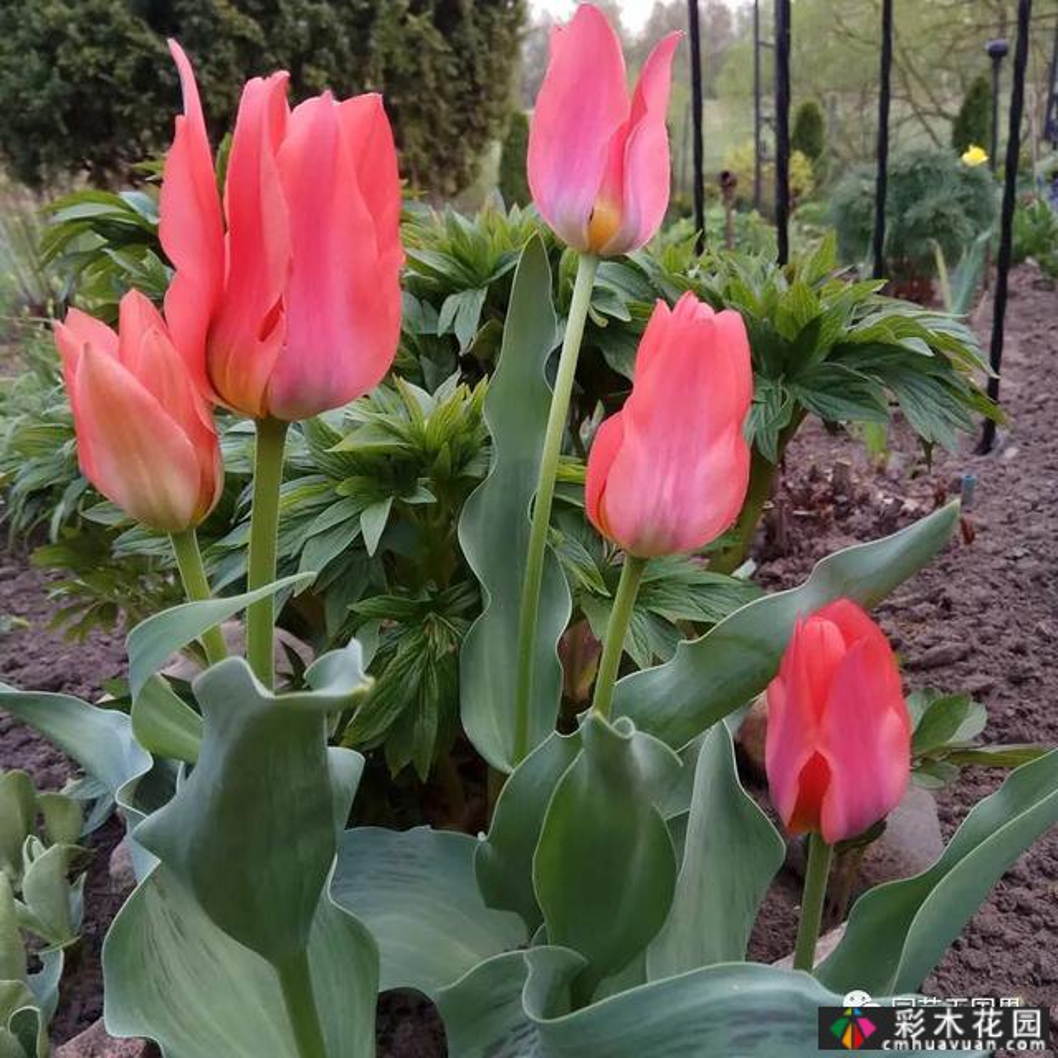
How far back from the lens is the green tulip leaf located at x=509, y=531? Round it. -> approximately 21 inches
In the actual world, the point at x=586, y=126 is how far from the tulip petal located at x=192, y=228? Round it. -> approximately 5 inches
I'm trying to figure out how much farther back the pale green stem located at x=544, y=503 is than the tulip petal located at x=192, y=228. Any idea? Round it. -> approximately 3 inches
